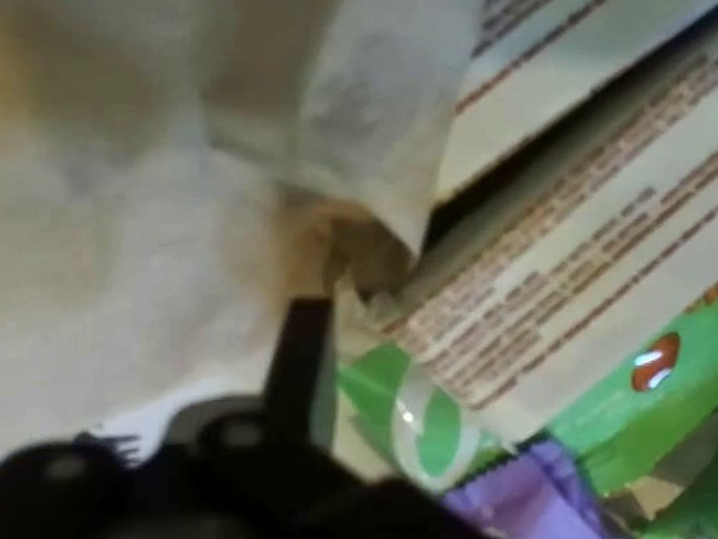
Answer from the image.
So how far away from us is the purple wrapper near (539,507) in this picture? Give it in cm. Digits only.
21.0
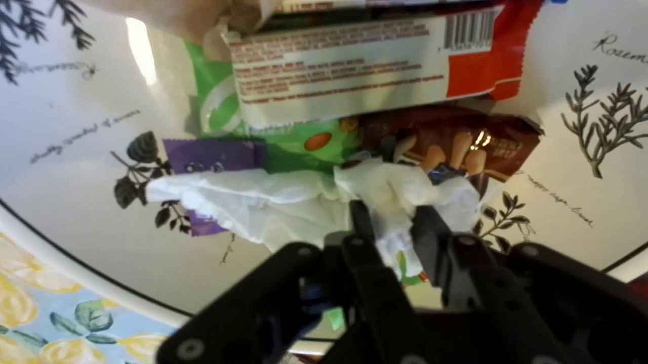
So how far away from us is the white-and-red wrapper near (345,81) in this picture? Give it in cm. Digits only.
15.1
